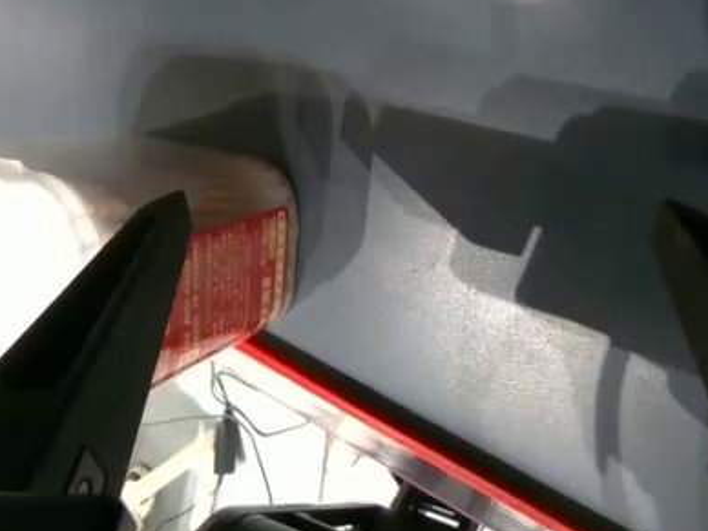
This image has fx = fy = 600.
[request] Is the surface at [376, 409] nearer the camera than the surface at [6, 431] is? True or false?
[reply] False
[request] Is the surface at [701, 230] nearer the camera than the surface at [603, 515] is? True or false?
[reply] True
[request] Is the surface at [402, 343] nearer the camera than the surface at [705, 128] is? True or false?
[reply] False
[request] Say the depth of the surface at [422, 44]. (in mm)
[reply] Around 153 mm
